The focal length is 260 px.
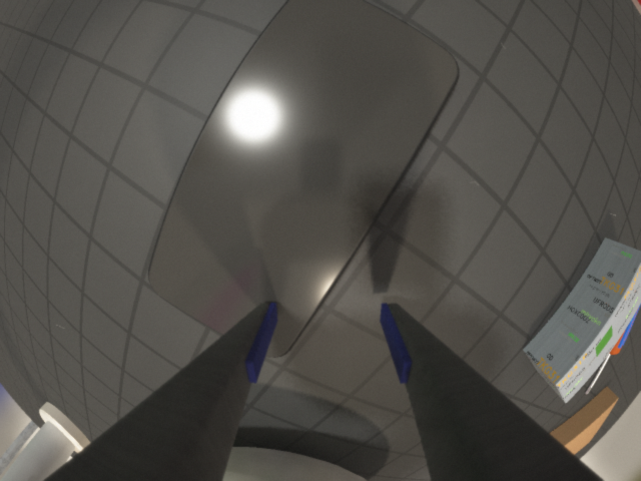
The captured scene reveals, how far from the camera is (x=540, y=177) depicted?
9.2cm

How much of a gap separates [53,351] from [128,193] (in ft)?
0.627

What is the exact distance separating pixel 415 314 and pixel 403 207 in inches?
1.91

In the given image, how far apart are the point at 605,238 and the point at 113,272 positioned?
296mm

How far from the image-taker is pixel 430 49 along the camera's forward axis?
0.239ft

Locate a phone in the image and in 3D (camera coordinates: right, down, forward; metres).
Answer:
[297, 163], at (-0.008, -0.026, 0.085)

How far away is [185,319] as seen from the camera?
111 mm

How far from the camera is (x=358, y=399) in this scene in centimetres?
12.3

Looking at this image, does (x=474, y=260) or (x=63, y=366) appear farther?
(x=63, y=366)

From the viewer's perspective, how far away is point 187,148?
0.091 metres

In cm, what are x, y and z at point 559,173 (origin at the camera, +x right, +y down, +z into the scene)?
(12.3, -3.4, 9.1)

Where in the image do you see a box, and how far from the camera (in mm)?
[587,320], 87 mm

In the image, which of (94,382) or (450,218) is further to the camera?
(94,382)

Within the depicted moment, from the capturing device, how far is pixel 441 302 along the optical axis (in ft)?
0.353

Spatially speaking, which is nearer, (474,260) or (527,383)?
(474,260)

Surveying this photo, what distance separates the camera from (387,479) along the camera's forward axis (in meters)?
0.156

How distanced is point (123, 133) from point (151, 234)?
49 mm

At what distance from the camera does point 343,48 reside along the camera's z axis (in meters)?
0.074

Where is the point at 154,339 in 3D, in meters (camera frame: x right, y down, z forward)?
(-0.090, 0.053, 0.115)
